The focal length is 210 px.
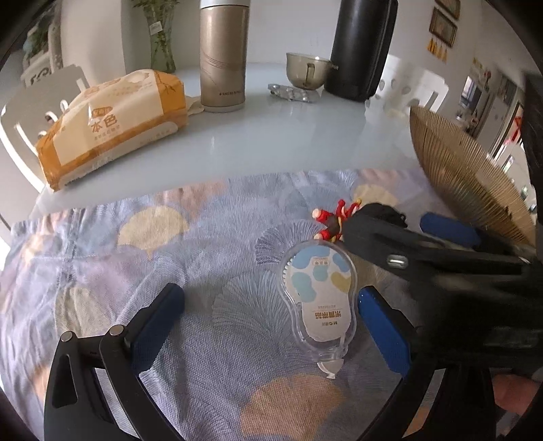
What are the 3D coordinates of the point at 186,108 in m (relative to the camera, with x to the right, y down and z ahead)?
(-0.097, -0.137, 0.201)

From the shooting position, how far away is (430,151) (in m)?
0.155

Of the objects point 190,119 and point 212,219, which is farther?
point 190,119

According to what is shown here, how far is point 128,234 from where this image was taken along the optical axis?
0.421 ft

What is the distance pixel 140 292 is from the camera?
104 millimetres

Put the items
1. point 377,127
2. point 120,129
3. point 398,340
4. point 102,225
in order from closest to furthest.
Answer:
point 398,340 → point 102,225 → point 120,129 → point 377,127

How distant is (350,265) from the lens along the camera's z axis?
117 millimetres

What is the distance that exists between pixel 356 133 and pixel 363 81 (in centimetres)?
21.0

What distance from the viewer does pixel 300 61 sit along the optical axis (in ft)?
1.077

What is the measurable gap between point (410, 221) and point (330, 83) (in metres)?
0.395

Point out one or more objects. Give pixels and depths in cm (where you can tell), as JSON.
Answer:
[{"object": "tall black flask", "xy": [359, 51]}, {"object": "gold flask", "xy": [222, 57], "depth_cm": 20.7}, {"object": "foil blister pack", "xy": [292, 92], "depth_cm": 34.6}, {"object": "tissue pack", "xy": [111, 122], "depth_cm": 15.4}, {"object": "ribbed brown bowl", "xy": [458, 176]}, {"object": "patterned cloth", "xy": [169, 271], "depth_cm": 11.6}]

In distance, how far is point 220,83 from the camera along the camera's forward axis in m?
0.237

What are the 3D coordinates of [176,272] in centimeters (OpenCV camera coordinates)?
(-5.6, 2.8, 11.6)

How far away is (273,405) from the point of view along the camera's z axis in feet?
0.255

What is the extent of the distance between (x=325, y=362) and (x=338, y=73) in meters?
0.506

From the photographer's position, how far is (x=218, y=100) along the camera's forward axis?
0.256 meters

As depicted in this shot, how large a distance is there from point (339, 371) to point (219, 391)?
6.5 centimetres

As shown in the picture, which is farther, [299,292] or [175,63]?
[175,63]
